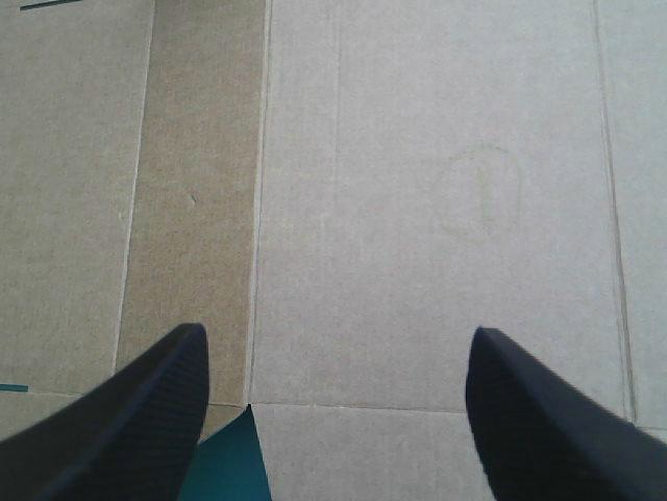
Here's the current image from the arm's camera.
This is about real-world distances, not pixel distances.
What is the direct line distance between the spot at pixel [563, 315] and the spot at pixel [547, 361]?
2.4 cm
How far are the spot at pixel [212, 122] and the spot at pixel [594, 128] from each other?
22.5 cm
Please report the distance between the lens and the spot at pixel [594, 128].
27.4 cm
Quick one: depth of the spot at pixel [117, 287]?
32.6 cm
